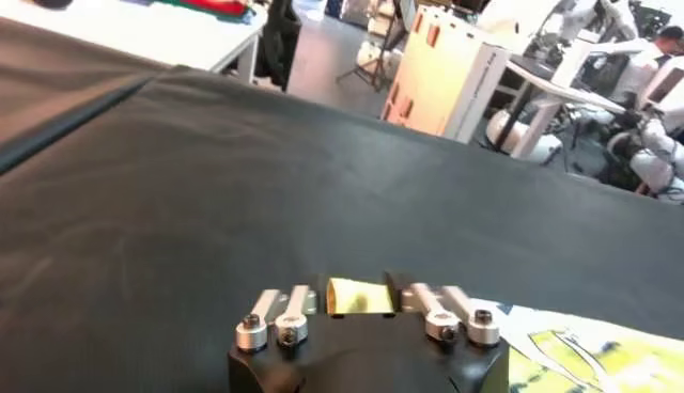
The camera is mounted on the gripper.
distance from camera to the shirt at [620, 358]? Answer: Roughly 26.0 centimetres.
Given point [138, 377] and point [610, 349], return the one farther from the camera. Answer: Farther: point [610, 349]
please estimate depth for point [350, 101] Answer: Somewhere near 286.3 centimetres.
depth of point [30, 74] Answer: About 37.5 centimetres from the camera.
